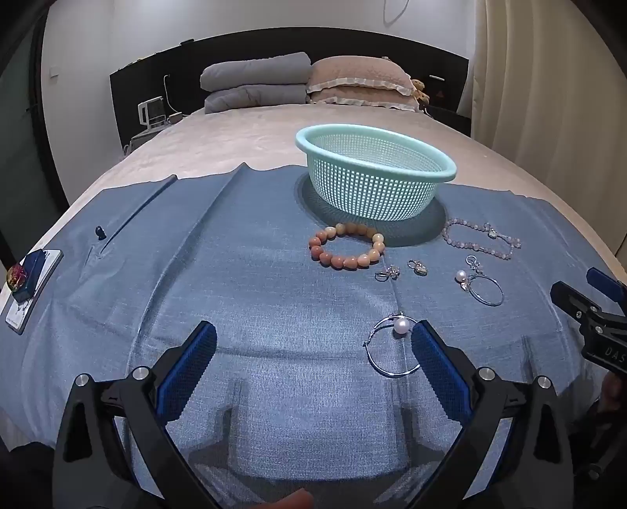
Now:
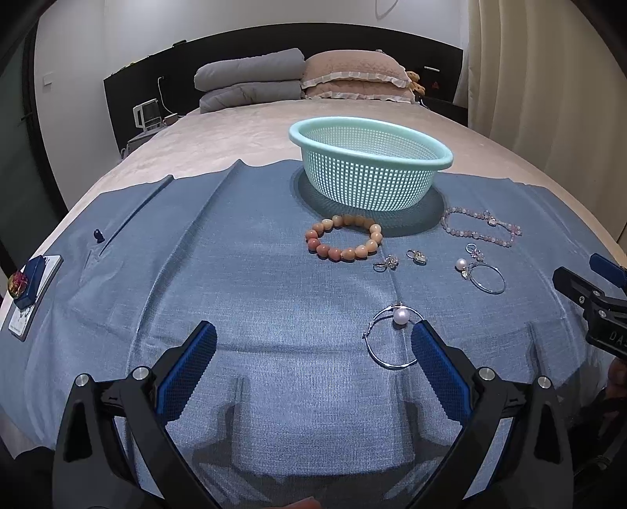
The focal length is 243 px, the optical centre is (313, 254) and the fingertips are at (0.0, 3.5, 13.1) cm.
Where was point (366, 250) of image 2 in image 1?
[368, 259]
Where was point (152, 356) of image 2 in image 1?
[152, 357]
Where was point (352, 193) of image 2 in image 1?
[356, 202]
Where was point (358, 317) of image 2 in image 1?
[359, 325]
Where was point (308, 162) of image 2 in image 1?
[314, 169]
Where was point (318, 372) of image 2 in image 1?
[319, 378]
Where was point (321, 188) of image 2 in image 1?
[325, 195]
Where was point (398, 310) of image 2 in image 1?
[398, 319]
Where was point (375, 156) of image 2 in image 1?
[380, 166]
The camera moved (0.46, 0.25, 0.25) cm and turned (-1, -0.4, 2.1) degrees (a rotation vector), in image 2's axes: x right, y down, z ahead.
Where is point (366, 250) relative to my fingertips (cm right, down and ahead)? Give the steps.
In image 1: (368, 259)
Lens distortion: small
With the camera's turn undone = (368, 259) rotated by (1, 0.4, -2.1) degrees = (370, 253)
Disparity in x = 370 - 366 = 4 px, too small to triangulate
Estimated depth ~ 21.6 cm
Right of the camera = (x - centre x) * depth / focal length = (366 - 313) * 21.6 / 243 = 4.7 cm
Down from the camera = (y - centre y) * depth / focal length = (250 - 254) * 21.6 / 243 = -0.4 cm
Offset = (right, down, depth) - fingertips = (4.7, -0.4, 21.6) - (0.0, 3.5, 13.1) = (4.7, -3.9, 8.5) cm
Is that point where the fingertips would close? no
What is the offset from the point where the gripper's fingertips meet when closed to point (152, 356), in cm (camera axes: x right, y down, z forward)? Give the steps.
In image 1: (152, 357)
Lens distortion: too large to triangulate
Estimated depth ~ 14.4 cm
Right of the camera ~ -12.4 cm
Down from the camera ~ 7.9 cm
Offset = (right, down, depth) - fingertips = (-12.4, 7.9, 14.4) - (0.0, 3.5, 13.1) = (-12.4, 4.4, 1.3) cm
Is that point where the fingertips would close? no
